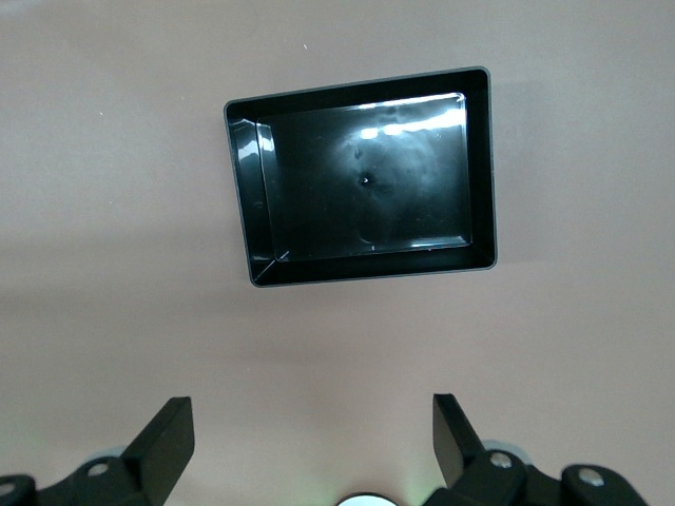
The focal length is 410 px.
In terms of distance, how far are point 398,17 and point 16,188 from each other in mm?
654

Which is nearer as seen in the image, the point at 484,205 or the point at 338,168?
the point at 484,205

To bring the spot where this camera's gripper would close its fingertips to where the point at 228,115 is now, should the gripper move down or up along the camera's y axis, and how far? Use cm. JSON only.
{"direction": "up", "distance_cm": 23.6}

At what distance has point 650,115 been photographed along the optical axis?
0.535 meters

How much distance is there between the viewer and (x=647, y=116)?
1.756 feet

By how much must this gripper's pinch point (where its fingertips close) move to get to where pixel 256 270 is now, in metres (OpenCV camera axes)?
(-0.104, -0.038, 0.398)

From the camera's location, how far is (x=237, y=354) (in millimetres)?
679

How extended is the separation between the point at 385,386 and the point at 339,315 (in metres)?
0.140

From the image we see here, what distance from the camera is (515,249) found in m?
0.592

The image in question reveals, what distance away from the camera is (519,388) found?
0.635 metres

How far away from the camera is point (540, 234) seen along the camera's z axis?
0.584m

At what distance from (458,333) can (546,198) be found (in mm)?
235

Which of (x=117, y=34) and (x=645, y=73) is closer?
(x=645, y=73)

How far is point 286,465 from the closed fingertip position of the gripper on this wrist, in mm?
638

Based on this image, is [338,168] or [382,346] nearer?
[338,168]

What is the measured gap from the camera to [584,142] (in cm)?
55.1

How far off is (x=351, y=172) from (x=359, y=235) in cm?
9.4

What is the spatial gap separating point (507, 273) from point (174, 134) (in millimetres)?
541

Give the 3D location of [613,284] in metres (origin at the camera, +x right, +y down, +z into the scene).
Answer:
(0.396, 0.043, 0.586)

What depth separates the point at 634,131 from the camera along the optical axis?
54.1 cm

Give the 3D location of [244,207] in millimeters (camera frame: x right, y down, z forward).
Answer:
(-127, -63, 542)

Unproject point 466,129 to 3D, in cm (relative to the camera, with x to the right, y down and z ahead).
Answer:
(17.5, -17.4, 56.3)

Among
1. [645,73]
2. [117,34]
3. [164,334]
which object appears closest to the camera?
[645,73]

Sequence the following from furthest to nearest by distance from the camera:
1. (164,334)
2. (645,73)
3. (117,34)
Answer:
(164,334) > (117,34) > (645,73)

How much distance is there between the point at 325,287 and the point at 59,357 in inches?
19.75

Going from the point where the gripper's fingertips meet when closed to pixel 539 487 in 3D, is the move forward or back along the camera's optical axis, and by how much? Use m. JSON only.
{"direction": "back", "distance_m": 0.064}

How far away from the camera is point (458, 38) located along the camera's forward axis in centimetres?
54.3
